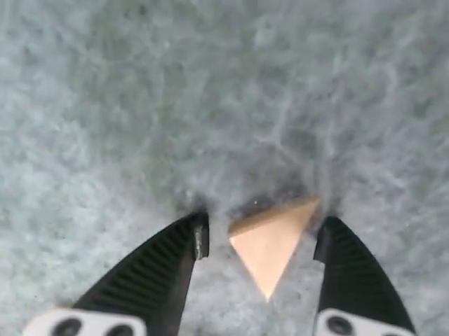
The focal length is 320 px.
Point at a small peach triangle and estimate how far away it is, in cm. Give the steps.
Pixel: (270, 246)
Endpoints: (239, 221), (294, 250)
Size in the image = √((294 − 239)² + (250 − 221)²) = 62 px
Actual size ≈ 2.3 cm
Distance from the camera = focal length × actual size ÷ size in the image = 320 × 2.3 ÷ 62 = 11.9 cm
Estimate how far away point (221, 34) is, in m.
0.092
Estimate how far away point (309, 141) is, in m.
0.104
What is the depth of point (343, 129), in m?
0.102
